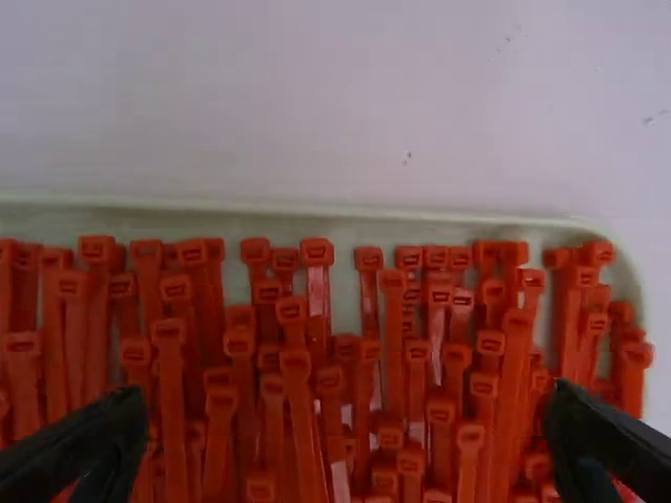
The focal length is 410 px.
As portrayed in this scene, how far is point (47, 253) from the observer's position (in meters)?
0.12

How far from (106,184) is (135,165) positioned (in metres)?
0.01

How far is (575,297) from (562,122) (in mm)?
72

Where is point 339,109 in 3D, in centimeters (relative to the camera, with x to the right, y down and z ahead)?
(-0.2, -5.3, 15.0)

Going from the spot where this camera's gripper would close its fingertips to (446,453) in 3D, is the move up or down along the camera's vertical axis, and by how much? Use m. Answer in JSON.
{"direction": "down", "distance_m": 0.033}

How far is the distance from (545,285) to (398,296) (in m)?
0.05

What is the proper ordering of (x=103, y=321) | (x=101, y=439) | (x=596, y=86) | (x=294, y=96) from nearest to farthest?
(x=101, y=439) < (x=103, y=321) < (x=294, y=96) < (x=596, y=86)

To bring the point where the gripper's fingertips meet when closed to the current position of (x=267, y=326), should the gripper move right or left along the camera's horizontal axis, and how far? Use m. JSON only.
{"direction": "left", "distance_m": 0.026}

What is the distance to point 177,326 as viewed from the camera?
0.410ft

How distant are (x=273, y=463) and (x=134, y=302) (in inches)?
2.66

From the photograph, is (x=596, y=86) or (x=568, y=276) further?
(x=596, y=86)

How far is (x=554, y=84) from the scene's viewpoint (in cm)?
16.6

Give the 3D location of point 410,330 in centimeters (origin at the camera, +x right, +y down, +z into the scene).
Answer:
(2.3, 2.6, 14.1)

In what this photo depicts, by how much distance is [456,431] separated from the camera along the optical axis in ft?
0.44

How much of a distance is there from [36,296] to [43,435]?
0.07 metres

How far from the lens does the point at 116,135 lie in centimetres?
13.5

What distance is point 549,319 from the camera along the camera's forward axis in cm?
15.5

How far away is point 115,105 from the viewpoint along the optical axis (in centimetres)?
13.5

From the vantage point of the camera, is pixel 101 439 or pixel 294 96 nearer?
pixel 101 439

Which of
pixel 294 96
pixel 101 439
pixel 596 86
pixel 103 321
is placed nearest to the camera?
pixel 101 439

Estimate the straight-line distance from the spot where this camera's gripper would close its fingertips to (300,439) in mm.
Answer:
44

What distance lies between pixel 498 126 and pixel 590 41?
58 millimetres

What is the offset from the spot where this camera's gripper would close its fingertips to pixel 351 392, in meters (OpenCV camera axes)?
(0.002, 0.012, 0.045)

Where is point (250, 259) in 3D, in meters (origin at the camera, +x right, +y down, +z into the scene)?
(-0.031, 0.001, 0.134)

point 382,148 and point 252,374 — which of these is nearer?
point 252,374

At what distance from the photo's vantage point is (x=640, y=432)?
0.224 feet

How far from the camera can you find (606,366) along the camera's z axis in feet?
0.53
